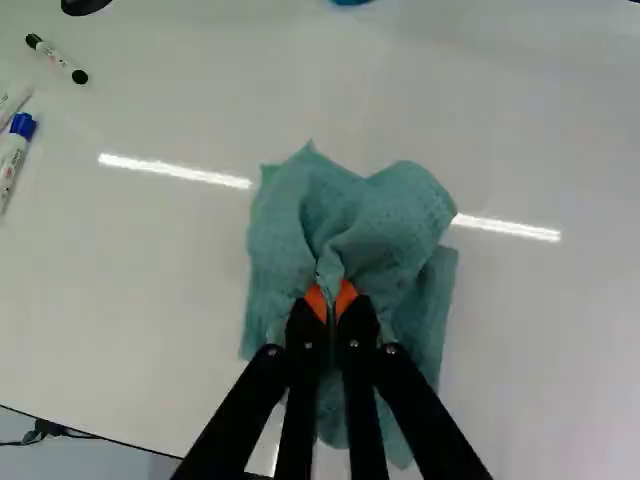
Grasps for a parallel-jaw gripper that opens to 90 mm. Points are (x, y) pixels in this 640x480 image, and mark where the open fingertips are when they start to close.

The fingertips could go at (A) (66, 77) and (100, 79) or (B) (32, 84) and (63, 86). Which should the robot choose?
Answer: A

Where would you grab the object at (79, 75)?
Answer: [[61, 97], [103, 62]]

